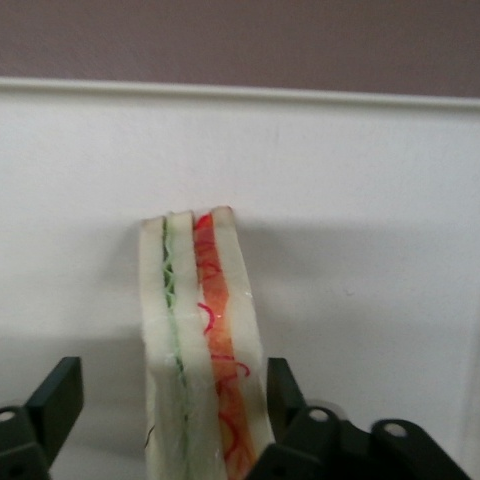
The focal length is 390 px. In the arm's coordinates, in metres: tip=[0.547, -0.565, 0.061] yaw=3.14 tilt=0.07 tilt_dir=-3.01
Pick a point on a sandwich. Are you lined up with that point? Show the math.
Sandwich: pixel (201, 350)
Going straight down, the gripper lands at: (176, 369)
Error right in the image ≈ 0.009 m
Error up in the image ≈ 0.017 m
Image right, in the arm's axes = (cos(yaw), sin(yaw)) = (cos(3.14), sin(3.14)) = (-1.000, 0.002)
Image up, in the arm's axes = (-sin(yaw), cos(yaw)) = (-0.002, -1.000)
Move = error right × image right + error up × image up = 0.009 × (-1.000, 0.002) + 0.017 × (-0.002, -1.000) = (-0.009, -0.017) m
Target = tip + move = (0.547, -0.565) + (-0.009, -0.017) = (0.538, -0.582) m
Length of the move = √((-0.009)² + (-0.017)²) = 0.019 m
Lined up (within 0.02 m)? 0.019 < 0.02, so yes
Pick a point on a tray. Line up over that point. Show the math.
Tray: pixel (13, 200)
Going straight down, the gripper lands at: (176, 369)
Error right in the image ≈ -0.082 m
Error up in the image ≈ 0.070 m
Image right, in the arm's axes = (cos(yaw), sin(yaw)) = (cos(3.14), sin(3.14)) = (-1.000, 0.002)
Image up, in the arm's axes = (-sin(yaw), cos(yaw)) = (-0.002, -1.000)
Move = error right × image right + error up × image up = -0.082 × (-1.000, 0.002) + 0.070 × (-0.002, -1.000) = (0.082, -0.070) m
Target = tip + move = (0.547, -0.565) + (0.082, -0.070) = (0.629, -0.635) m
Length of the move = √(0.082² + (-0.070)²) = 0.108 m
Lined up to begin with (within 0.02 m)? 0.108 ≥ 0.02, so no
